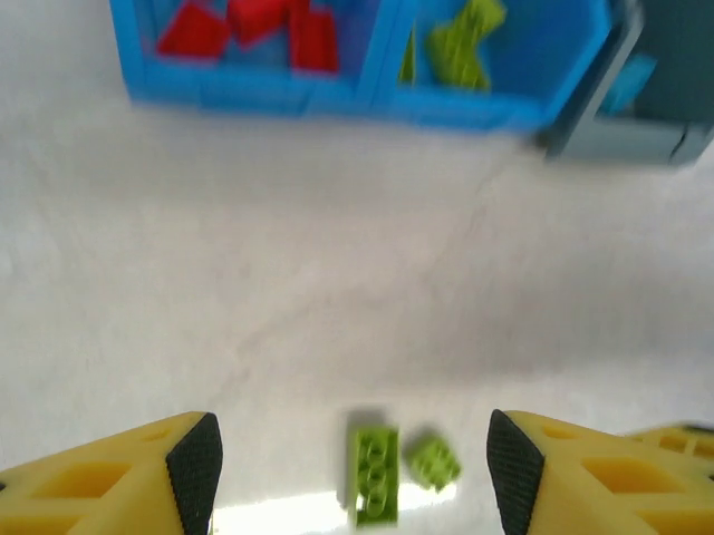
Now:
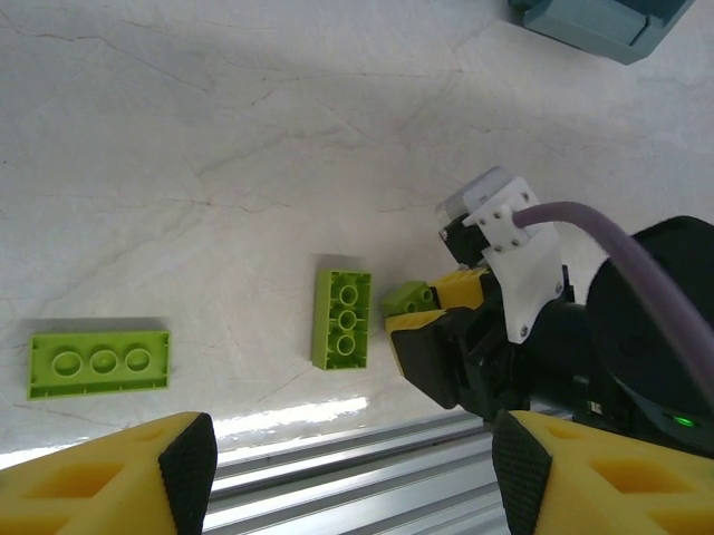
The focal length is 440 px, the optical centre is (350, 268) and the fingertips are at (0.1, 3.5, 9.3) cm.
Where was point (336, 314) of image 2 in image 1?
[365, 471]
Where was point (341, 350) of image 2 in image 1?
[373, 504]
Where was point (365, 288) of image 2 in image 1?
[392, 442]
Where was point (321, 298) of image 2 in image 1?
[351, 455]
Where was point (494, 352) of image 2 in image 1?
out of view
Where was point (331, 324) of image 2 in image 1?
[360, 482]
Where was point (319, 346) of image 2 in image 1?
[351, 502]
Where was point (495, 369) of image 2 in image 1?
out of view
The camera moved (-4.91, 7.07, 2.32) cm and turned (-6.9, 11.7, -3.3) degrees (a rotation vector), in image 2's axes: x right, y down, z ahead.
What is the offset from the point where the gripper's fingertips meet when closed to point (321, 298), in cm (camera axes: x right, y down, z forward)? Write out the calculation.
Same point in image 1: (351, 455)
Lens distortion: small
Corrected for the turn = (351, 455) rotated by (6.9, -11.7, 3.3) degrees = (253, 396)
Shift in y = 396 − 298 = 98 px
Pixels from centre = 396 − 268 = 128 px
Depth = (focal length × move down − pixels from centre × move ahead) ÷ shift = (440 × 7.07 − 128 × 2.32) ÷ 98 = (3110.8 − 296.96) ÷ 98 = 2813.84 ÷ 98 = 28.7 cm
Right of the camera = (x − centre x) × depth ÷ focal length = (321 − 350) × 28.7 ÷ 440 = -1.9 cm
Down from the camera = (y − centre y) × depth ÷ focal length = (298 − 268) × 28.7 ÷ 440 = 2.0 cm
Offset = (right, down, depth) − fingertips = (-1.9, 2.0, 28.7) − (0.1, 3.5, 9.3) = (-2.0, -1.5, 19.4) cm
If I closed now, would that point be between the fingertips? no
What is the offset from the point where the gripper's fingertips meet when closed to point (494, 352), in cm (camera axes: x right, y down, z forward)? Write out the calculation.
Same point in image 1: out of view, so can't triangulate
Estimated depth ≈ 21.5 cm
Right of the camera = (x − centre x) × depth ÷ focal length = (494 − 350) × 21.5 ÷ 440 = 7.0 cm
Down from the camera = (y − centre y) × depth ÷ focal length = (352 − 268) × 21.5 ÷ 440 = 4.1 cm
Offset = (right, down, depth) − fingertips = (7.0, 4.1, 21.5) − (0.1, 3.5, 9.3) = (6.9, 0.6, 12.2) cm
If I closed now, would that point be between the fingertips? no
